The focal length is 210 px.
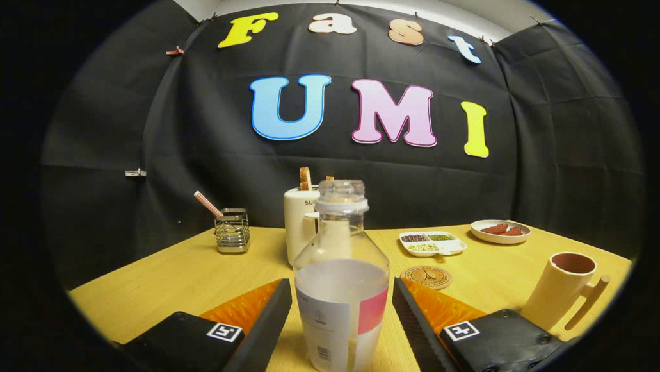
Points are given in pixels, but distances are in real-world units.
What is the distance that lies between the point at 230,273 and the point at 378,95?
2.595ft

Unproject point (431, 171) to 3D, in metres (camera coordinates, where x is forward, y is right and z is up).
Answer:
(0.749, 0.394, 0.068)

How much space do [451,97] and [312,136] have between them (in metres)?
0.674

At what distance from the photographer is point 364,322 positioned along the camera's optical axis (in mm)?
104

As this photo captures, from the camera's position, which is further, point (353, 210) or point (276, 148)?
point (276, 148)

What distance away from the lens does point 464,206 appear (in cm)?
77.3

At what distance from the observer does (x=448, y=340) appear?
5.3cm

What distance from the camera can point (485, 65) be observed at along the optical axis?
811 millimetres

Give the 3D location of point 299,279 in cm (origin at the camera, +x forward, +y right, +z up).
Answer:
(11.5, -2.0, -6.5)

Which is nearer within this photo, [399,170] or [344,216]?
[344,216]

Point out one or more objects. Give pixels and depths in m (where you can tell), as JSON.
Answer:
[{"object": "white divided tray", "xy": [432, 244], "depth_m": 0.428}, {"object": "wire basket", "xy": [232, 231]}, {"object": "white holder", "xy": [300, 226], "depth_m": 0.341}, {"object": "round coaster", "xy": [426, 276], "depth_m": 0.282}, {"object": "cream cup", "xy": [561, 290]}, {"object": "wooden table", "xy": [187, 277], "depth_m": 0.270}]

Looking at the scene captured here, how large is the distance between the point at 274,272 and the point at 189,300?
0.164 metres

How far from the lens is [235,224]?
423 millimetres

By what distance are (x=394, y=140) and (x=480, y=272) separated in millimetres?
590

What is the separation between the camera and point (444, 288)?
0.801 ft

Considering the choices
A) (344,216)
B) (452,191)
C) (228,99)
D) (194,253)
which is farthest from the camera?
(452,191)

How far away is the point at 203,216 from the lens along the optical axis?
2.197 ft

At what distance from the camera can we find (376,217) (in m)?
0.727
